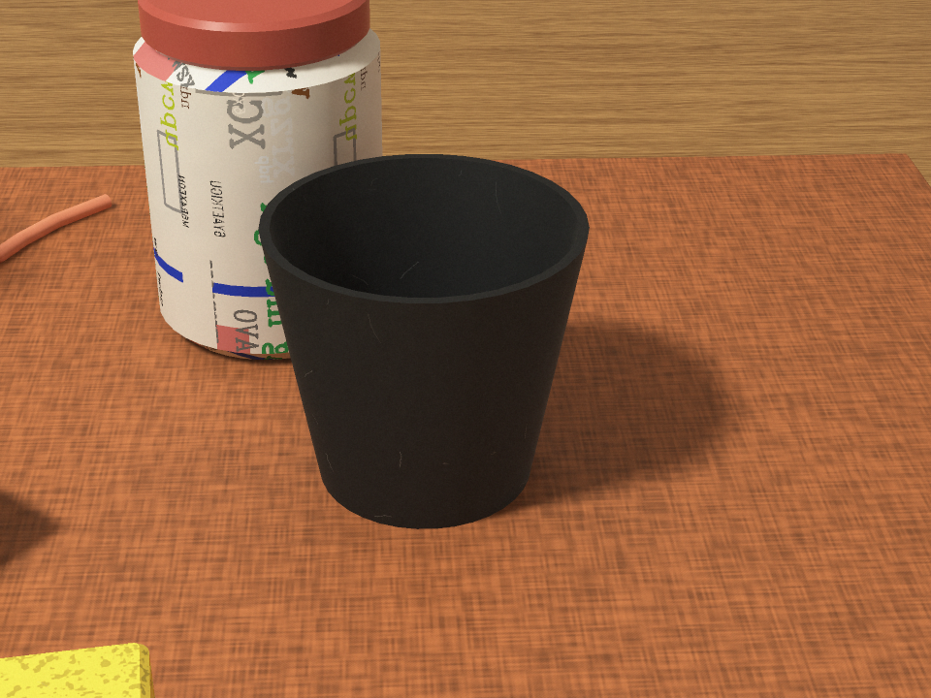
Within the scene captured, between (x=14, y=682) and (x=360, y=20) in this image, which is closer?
(x=14, y=682)

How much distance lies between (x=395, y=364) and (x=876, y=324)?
0.217m

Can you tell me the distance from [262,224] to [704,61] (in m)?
2.272

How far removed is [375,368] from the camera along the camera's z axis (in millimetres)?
412

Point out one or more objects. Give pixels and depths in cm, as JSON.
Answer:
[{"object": "cup", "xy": [424, 367], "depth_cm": 40.9}]

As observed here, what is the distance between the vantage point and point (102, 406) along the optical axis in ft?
1.649

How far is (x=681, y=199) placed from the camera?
637mm

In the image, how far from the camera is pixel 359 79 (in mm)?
489

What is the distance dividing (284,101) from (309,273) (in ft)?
0.182

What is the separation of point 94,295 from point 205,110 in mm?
117

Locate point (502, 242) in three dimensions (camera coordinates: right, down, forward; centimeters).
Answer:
(1.1, -3.2, 47.3)

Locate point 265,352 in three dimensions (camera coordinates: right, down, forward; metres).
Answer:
(-0.067, 0.001, 0.519)

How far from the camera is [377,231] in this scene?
1.561 feet

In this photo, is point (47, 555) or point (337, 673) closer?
point (337, 673)

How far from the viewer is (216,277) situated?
507 mm

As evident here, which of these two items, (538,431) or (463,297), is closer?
(463,297)

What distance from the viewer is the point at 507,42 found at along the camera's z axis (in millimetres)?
2682

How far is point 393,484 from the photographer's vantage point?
1.440 feet
